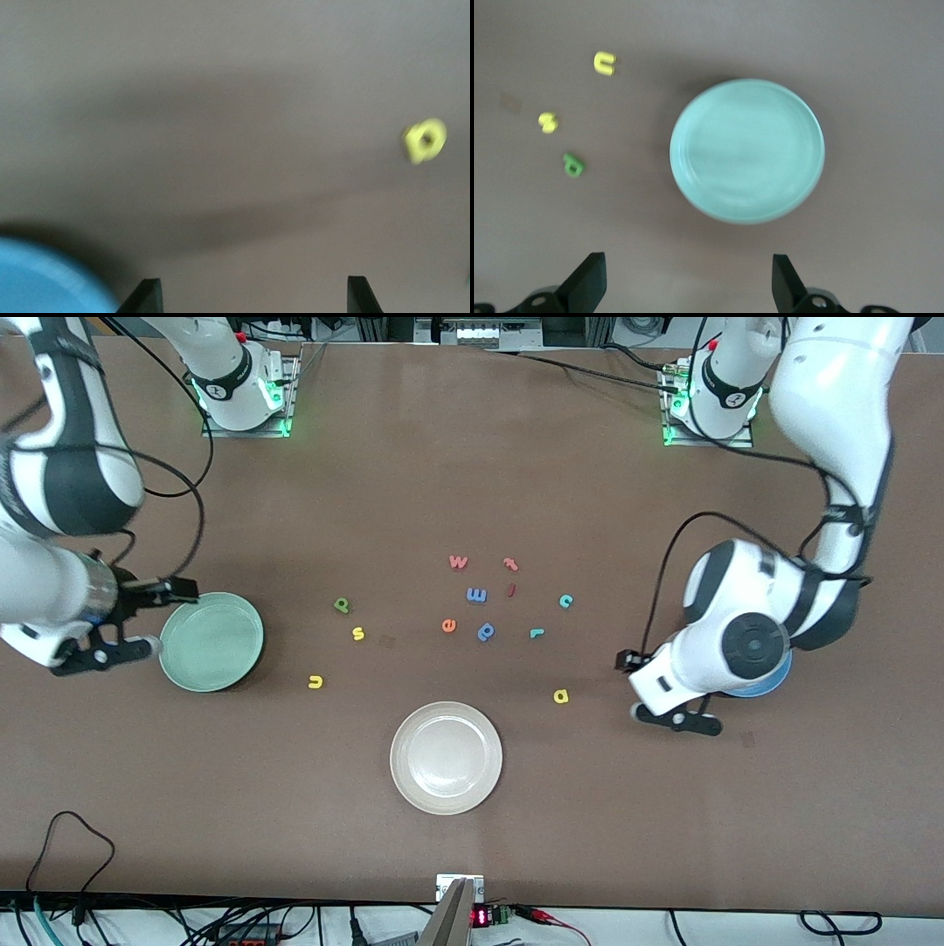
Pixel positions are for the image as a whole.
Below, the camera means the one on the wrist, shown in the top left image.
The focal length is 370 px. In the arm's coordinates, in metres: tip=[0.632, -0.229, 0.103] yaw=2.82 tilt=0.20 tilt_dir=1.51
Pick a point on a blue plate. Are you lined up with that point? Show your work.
Blue plate: pixel (27, 290)
Spot straight below the gripper: (257, 192)
Offset right in the image ≈ -0.175 m
Offset up in the image ≈ -0.070 m
Image right, in the arm's axes = (cos(yaw), sin(yaw)) = (cos(2.82), sin(2.82)) = (-0.949, 0.316)
Image up, in the arm's axes = (-sin(yaw), cos(yaw)) = (-0.316, -0.949)
Move = offset right · image right + offset up · image up = -0.175 · (-0.949, 0.316) + (-0.070) · (-0.316, -0.949) = (0.188, 0.011) m
Target = tip + move = (0.632, -0.229) + (0.188, 0.011) = (0.820, -0.218) m
Length of the move = √(0.188² + 0.011²) = 0.188 m
Lined up (within 0.02 m)? 0.188 ≥ 0.02, so no
